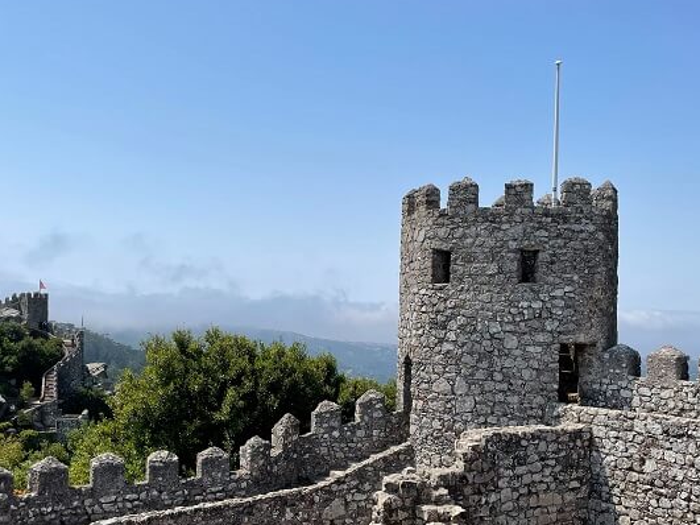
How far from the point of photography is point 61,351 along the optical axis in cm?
6508

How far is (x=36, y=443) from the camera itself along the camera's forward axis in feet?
143

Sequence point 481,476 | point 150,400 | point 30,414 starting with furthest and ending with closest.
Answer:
point 30,414
point 150,400
point 481,476

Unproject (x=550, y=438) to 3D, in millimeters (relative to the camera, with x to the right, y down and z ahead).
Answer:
(3076, 2703, 11732)

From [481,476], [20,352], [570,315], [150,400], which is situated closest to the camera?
[481,476]

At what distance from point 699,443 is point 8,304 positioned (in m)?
79.0

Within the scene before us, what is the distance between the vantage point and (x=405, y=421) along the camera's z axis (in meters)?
16.2

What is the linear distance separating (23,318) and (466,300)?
68.9 metres

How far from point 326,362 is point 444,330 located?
38.2ft

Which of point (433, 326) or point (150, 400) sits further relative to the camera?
point (150, 400)

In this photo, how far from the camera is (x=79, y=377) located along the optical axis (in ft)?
209

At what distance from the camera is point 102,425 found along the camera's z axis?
2696cm

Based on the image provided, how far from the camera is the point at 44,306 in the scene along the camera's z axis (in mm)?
77180

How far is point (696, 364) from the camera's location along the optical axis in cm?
1306

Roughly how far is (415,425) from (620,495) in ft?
14.4

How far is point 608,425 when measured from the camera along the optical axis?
1186cm

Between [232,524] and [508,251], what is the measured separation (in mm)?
6778

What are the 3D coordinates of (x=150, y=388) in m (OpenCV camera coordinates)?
(-5.61, 3.56, 21.76)

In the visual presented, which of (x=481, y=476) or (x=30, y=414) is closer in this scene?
(x=481, y=476)

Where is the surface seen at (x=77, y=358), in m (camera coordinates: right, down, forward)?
(-22.52, 7.93, 63.91)

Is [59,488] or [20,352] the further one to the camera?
[20,352]

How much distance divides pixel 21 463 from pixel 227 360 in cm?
1129

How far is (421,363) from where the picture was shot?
14.6 meters
